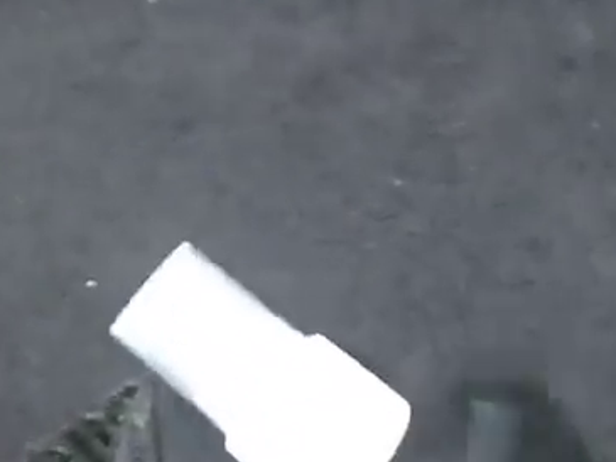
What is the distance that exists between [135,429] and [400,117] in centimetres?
6.0

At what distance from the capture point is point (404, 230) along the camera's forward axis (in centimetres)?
11.8

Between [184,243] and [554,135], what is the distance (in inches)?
2.18

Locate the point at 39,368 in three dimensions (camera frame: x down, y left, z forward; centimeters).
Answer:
(2.4, 4.6, 12.7)

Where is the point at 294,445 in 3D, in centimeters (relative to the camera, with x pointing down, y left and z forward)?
(3.2, 0.2, 11.4)

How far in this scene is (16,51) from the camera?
109mm

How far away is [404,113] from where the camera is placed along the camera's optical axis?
0.11 meters

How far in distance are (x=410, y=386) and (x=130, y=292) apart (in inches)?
1.90

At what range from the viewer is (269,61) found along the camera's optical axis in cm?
10.9

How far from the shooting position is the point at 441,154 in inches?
4.48

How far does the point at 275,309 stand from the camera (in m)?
0.12

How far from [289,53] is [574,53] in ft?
0.12

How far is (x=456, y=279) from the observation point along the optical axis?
120mm

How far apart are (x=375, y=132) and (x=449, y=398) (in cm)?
4.6

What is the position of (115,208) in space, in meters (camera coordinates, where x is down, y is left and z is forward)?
(-0.004, 0.030, 0.117)

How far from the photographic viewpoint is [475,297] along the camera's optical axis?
0.12 metres

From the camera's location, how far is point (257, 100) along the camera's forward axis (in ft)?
0.36
